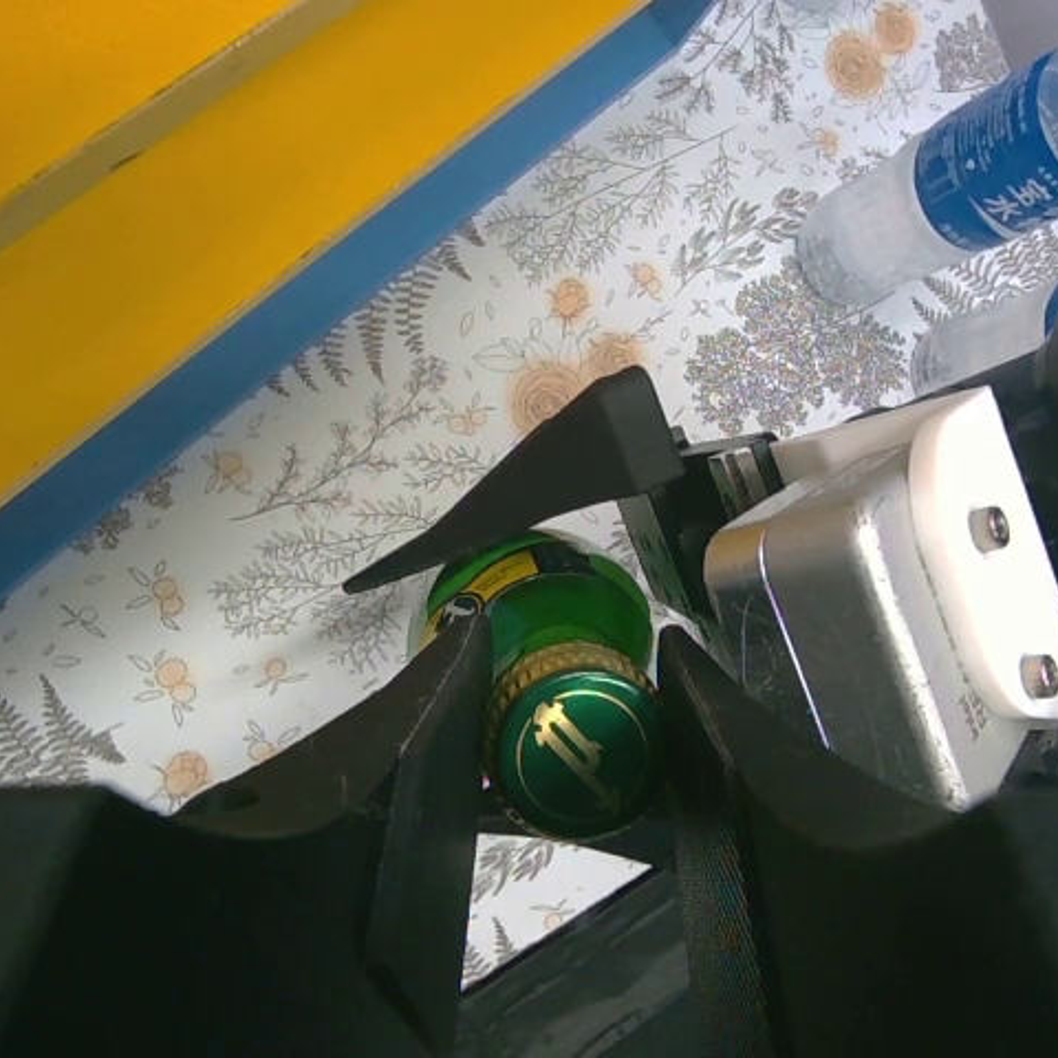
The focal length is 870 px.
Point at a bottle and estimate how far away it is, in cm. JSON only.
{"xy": [1048, 142], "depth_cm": 33.2}
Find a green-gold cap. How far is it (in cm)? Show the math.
Pixel: (574, 726)
Edges: (573, 642), (573, 838)
Span in pixels = 838 - 642 = 196 px
Physical span ~ 2.9 cm
Distance = focal length * physical span / span in pixels = 870 * 2.9 / 196 = 12.9 cm
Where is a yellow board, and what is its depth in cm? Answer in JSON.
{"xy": [93, 307], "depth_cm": 23.8}
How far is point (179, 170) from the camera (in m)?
0.246
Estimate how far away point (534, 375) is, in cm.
43.0
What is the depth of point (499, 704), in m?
0.128
